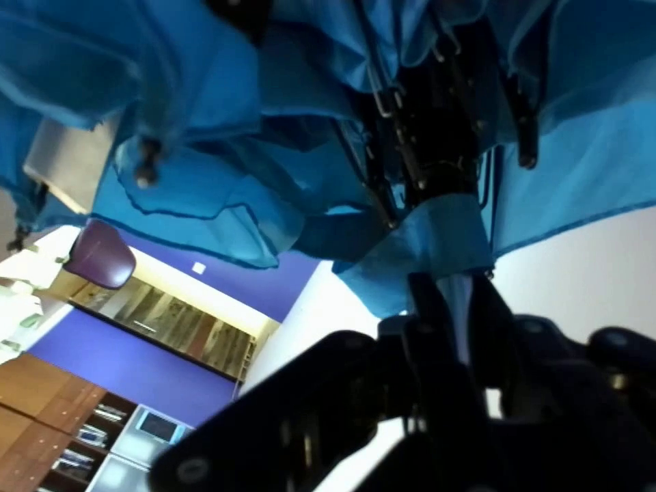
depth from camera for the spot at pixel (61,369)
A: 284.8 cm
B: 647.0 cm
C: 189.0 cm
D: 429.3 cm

D

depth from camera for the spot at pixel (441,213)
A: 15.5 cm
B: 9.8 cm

A

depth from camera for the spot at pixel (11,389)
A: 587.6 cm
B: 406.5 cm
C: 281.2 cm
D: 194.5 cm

B

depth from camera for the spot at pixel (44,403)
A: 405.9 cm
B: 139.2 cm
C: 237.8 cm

A

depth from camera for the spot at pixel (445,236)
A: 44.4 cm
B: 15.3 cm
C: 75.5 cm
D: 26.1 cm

B

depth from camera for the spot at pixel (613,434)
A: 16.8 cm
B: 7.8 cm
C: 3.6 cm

B

